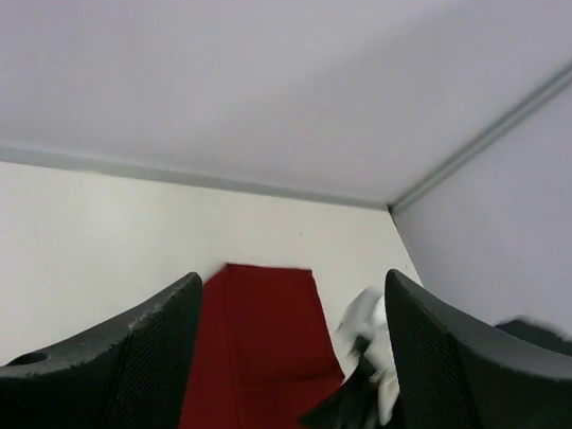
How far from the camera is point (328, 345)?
62.1 cm

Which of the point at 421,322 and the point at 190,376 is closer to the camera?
the point at 421,322

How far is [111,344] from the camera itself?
0.08m

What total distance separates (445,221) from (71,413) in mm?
923

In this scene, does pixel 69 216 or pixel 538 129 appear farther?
pixel 538 129

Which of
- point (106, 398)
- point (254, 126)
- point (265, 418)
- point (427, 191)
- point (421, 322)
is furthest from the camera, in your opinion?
point (427, 191)

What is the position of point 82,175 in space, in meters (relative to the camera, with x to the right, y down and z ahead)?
(-0.267, -0.051, 0.547)

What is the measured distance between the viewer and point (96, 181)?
1.816ft

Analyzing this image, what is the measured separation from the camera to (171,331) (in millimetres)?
110

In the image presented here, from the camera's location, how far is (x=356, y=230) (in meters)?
0.83

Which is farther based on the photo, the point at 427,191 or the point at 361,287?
the point at 427,191

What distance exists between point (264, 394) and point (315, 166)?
40.6cm

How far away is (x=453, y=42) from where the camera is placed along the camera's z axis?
1.948ft

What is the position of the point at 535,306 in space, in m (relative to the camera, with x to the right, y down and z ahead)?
(0.462, 0.170, 0.748)

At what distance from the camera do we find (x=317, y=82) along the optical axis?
57.9 centimetres

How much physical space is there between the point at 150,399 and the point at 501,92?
80.7 cm

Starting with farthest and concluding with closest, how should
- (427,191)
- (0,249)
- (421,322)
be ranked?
(427,191) → (0,249) → (421,322)

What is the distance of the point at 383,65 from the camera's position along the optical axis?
591mm

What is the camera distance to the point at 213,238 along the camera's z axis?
2.009 feet

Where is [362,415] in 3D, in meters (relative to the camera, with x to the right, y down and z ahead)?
(0.053, 0.138, 0.278)

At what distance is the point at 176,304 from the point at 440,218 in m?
0.88

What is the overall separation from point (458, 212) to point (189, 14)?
0.68 meters

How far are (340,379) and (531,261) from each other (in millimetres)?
440
